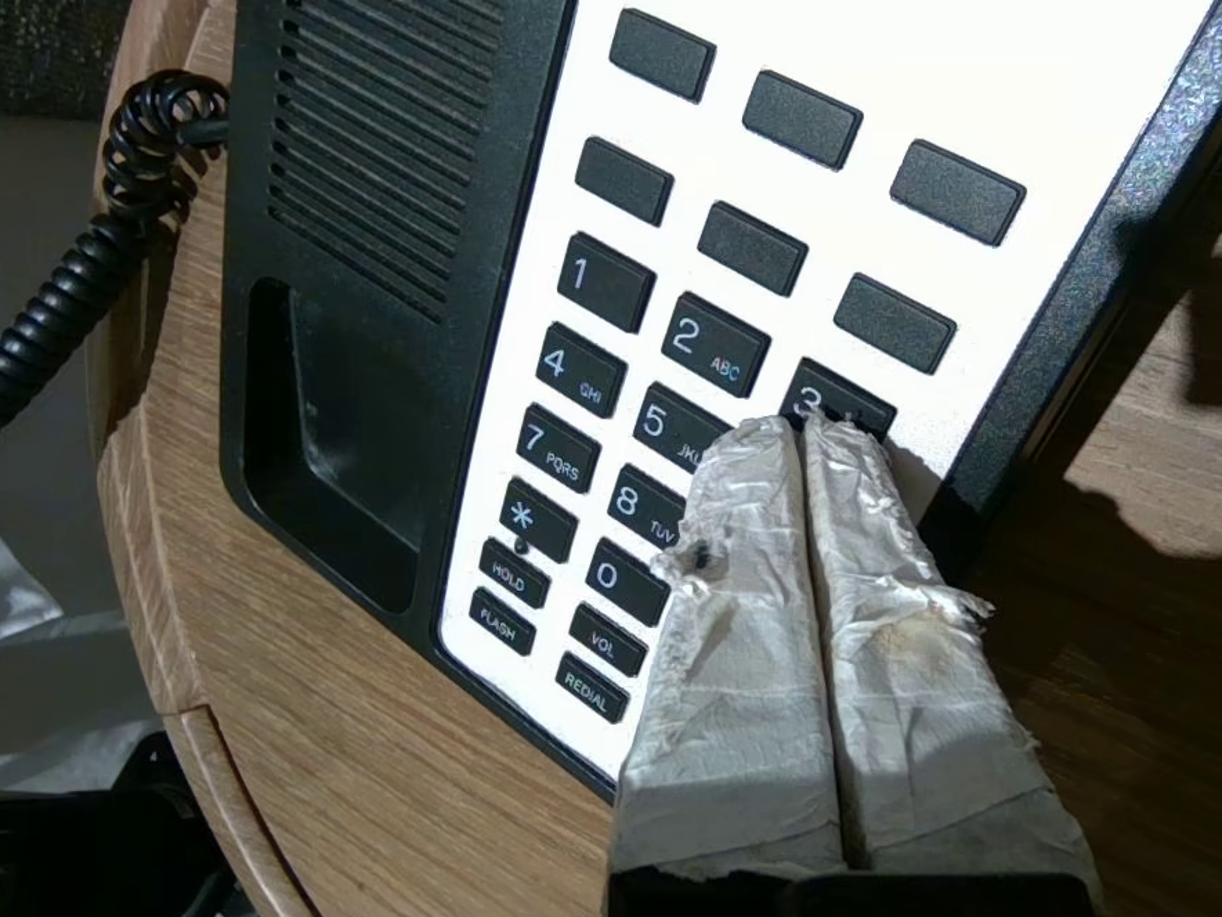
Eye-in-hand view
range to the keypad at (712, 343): 12.6 cm.
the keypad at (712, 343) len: 1.5 cm.
